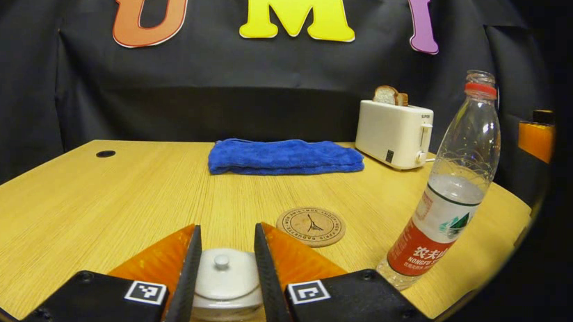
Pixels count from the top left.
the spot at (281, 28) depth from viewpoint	0.525 m
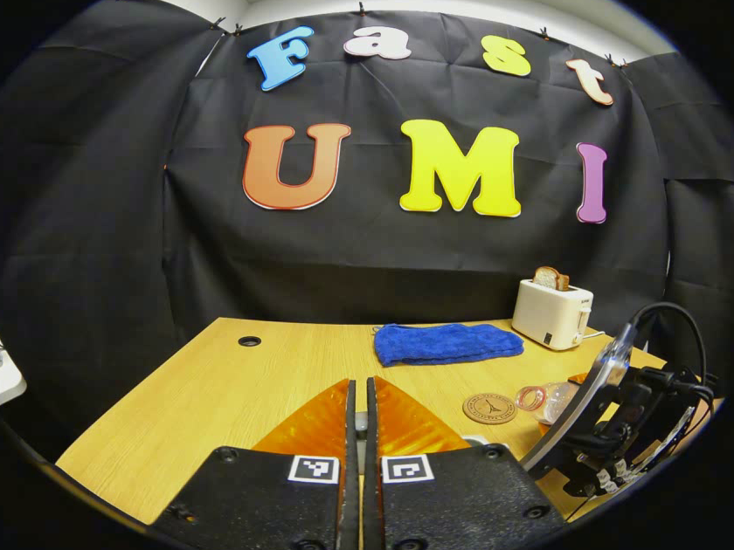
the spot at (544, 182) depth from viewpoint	0.652 m
